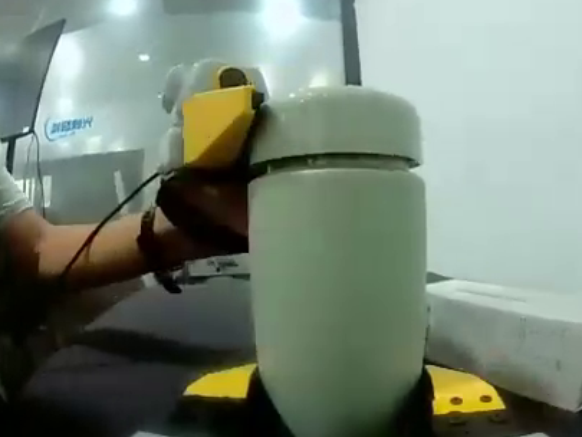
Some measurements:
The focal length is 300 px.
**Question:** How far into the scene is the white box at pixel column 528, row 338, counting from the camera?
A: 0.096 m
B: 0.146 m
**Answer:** B

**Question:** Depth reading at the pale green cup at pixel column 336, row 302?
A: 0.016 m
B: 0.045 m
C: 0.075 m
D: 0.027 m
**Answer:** C

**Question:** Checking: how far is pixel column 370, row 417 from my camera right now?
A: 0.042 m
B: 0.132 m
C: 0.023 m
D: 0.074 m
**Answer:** D

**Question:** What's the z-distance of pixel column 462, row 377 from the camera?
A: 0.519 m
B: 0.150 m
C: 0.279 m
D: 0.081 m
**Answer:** D

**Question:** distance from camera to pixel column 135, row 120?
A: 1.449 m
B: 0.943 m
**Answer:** B

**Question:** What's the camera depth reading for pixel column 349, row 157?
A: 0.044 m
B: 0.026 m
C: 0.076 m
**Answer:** C

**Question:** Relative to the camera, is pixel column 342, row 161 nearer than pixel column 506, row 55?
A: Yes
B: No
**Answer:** A

